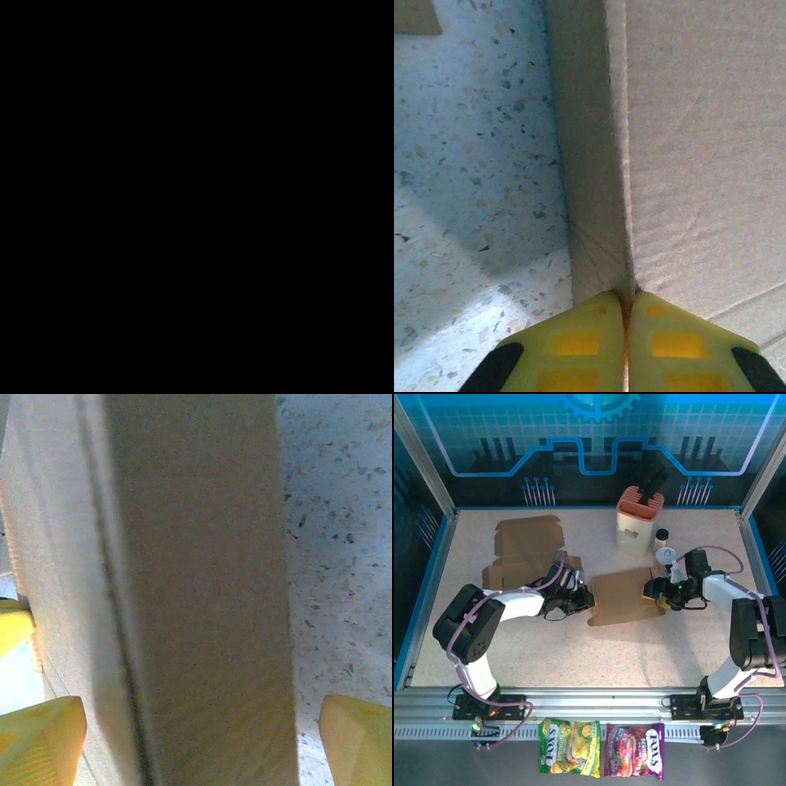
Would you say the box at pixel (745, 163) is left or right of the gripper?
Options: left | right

right

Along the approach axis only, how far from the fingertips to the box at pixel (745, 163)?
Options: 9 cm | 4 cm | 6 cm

9 cm

